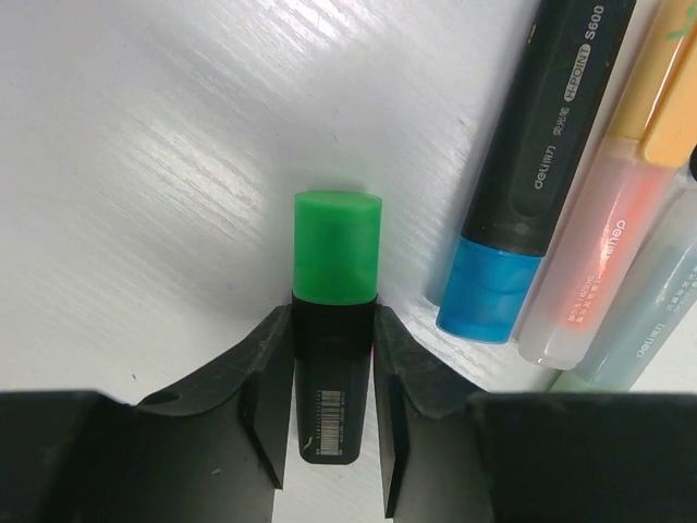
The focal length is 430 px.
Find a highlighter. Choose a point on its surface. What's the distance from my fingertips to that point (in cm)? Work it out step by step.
Where the fingertips would meet: at (334, 314), depth ≈ 14.9 cm
Highlighter: at (649, 141), depth ≈ 11.6 cm
Forward = object depth − fingertip depth = 11.6 − 14.9 = -3.3 cm
Right of the fingertips ≈ 8.8 cm
Down from the fingertips ≈ -5.1 cm
Total distance = √(forward² + right² + down²) = √((-3.3)² + 8.8² + (-5.1)²) = 10.7 cm
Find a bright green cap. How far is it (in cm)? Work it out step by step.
Position in the image: (338, 222)
Opposite edges: (336, 304), (338, 191)
Size in the image = √((338 − 336)² + (304 − 191)²) = 113 px
True size ≈ 3.4 cm
Distance from the camera = focal length × true size / size in the image = 430 × 3.4 / 113 = 12.9 cm
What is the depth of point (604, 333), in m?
0.147
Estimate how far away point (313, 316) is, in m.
0.135
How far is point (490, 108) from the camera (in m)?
0.124
